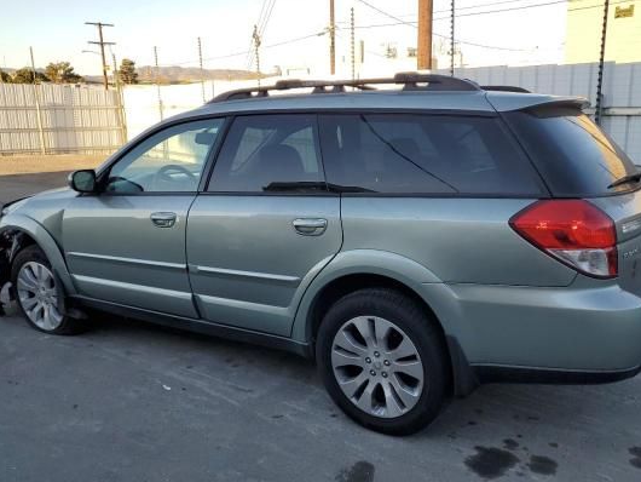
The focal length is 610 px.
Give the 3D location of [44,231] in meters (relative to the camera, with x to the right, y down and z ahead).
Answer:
(-2.06, -0.07, 4.66)

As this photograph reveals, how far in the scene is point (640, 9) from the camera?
1758 cm

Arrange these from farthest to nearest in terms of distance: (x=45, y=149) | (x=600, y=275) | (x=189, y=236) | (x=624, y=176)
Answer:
(x=45, y=149)
(x=189, y=236)
(x=624, y=176)
(x=600, y=275)

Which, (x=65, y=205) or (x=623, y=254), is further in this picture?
(x=65, y=205)

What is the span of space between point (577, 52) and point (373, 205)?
19341mm

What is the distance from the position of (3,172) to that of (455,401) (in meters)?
18.7

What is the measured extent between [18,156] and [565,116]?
25.7 meters

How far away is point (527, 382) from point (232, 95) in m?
2.55

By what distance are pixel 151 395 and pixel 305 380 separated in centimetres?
94

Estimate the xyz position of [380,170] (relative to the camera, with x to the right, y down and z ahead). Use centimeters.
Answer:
(31, -37, 320)

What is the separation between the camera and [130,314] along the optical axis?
439cm

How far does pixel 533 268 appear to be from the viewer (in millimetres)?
2676

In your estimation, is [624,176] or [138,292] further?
[138,292]

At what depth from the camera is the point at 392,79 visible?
136 inches

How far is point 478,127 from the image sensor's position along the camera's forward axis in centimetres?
295

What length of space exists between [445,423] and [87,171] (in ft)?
9.72

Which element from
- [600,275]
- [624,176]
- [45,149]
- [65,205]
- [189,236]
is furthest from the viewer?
[45,149]

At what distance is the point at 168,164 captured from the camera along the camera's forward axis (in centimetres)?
426

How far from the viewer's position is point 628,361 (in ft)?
8.72

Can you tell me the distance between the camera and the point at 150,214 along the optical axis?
13.2ft

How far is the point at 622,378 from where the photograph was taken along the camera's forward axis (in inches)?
106

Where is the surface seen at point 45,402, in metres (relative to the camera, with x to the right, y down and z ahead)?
(-1.63, 0.96, 3.68)

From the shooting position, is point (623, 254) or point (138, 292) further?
point (138, 292)
